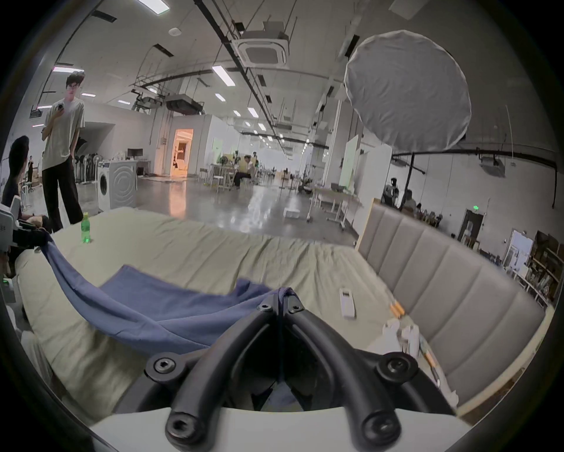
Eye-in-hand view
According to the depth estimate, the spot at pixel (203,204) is 3.39 m from the camera.
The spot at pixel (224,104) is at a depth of 6.10 m.
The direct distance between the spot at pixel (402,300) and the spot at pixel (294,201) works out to 4.85 m.
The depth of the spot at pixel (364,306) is 0.54 m.
